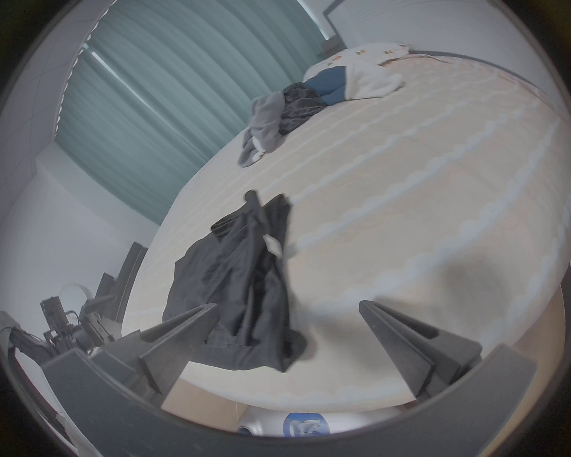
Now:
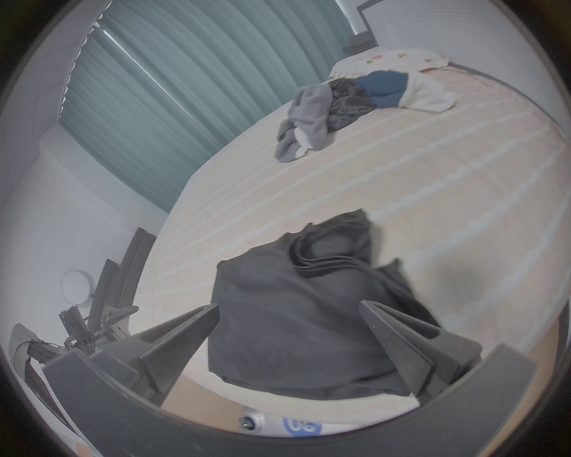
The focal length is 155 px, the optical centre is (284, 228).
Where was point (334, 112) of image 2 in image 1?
[286, 116]
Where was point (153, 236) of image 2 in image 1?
[146, 249]
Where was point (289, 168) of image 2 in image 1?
[247, 171]
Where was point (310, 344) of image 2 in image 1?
[223, 313]
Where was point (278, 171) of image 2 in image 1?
[239, 175]
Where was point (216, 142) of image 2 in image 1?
[203, 157]
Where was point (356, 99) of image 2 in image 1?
[307, 101]
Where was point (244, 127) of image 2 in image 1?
[228, 140]
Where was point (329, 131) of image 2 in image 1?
[282, 134]
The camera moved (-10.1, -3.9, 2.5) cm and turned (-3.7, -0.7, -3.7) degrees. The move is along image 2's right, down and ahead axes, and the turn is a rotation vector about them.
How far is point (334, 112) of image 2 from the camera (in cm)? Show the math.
Same point in image 1: (286, 116)
Lens distortion: too large to triangulate
Estimated depth ≈ 34.2 cm
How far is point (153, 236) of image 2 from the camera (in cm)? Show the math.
Same point in image 1: (146, 249)
Lens distortion: too large to triangulate
Estimated depth ≈ 194.5 cm
